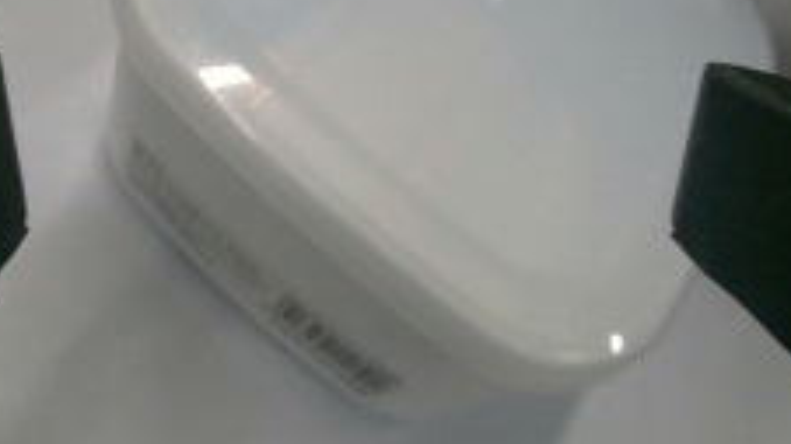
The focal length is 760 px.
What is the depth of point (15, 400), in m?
0.145
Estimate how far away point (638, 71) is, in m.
0.156
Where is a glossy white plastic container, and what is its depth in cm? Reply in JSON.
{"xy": [425, 19], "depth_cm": 14.5}
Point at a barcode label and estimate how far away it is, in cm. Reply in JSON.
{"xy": [253, 284], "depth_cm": 15.5}
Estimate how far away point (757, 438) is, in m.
0.192
